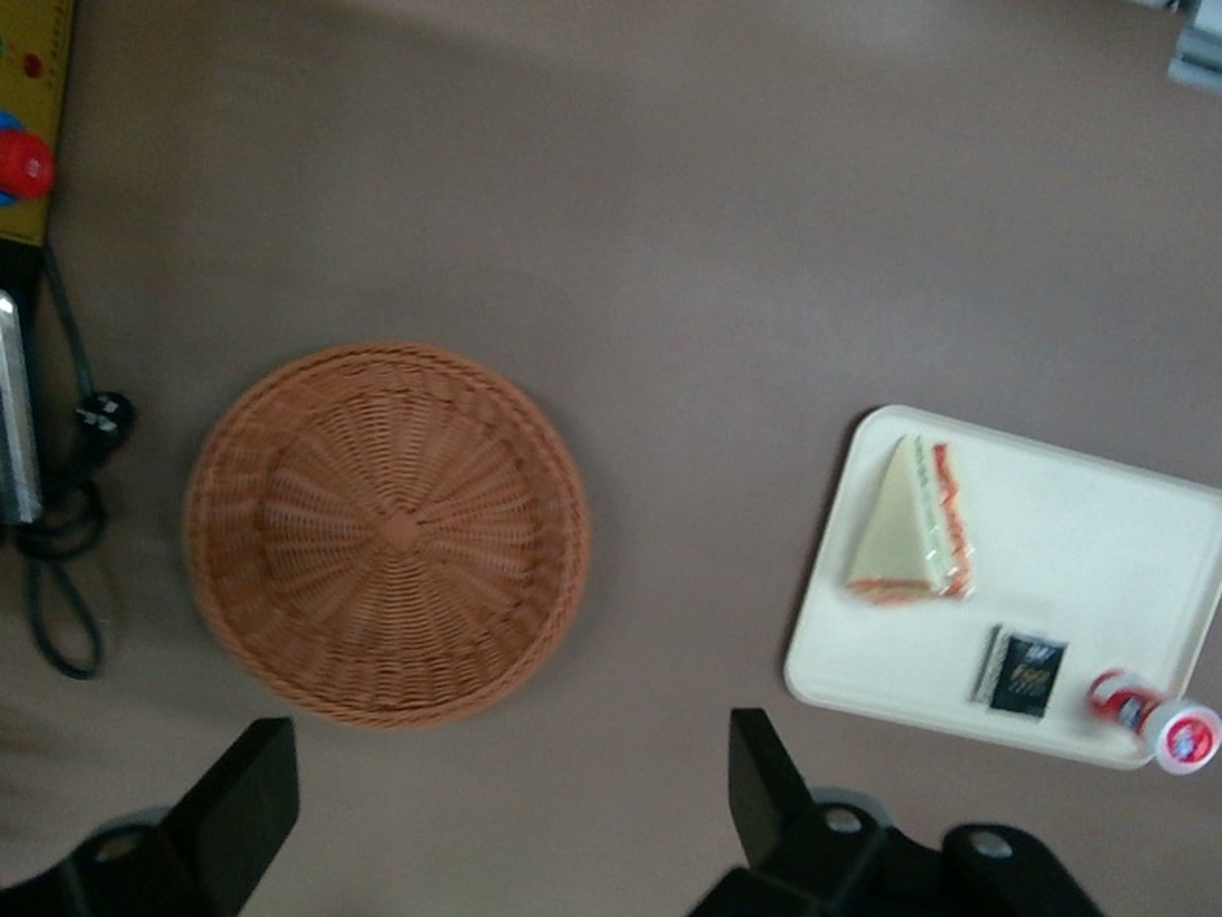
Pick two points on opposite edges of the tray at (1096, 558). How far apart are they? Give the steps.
True span: about 27.2 cm
Opposite edges: (973, 739), (1051, 447)
Span in the image = sqrt((1051 - 973)^2 + (739 - 447)^2) = 302 px
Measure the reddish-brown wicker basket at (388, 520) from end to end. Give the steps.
True span: about 29.3 cm
Opposite edges: (186, 535), (589, 535)
Span in the image = 589 - 186 = 403 px
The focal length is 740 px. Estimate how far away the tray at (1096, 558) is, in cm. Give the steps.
Depth = focal length * true span / span in the image = 740 * 27.2 / 302 = 66.6 cm
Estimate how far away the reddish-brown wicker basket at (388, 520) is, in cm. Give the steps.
Depth = focal length * true span / span in the image = 740 * 29.3 / 403 = 53.8 cm
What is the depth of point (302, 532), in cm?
58.4
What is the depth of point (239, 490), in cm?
55.7
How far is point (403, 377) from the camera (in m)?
0.555
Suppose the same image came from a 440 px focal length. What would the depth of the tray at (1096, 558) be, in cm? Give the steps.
Depth = focal length * true span / span in the image = 440 * 27.2 / 302 = 39.6 cm
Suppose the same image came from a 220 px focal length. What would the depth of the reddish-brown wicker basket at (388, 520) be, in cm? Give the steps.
Depth = focal length * true span / span in the image = 220 * 29.3 / 403 = 16.0 cm
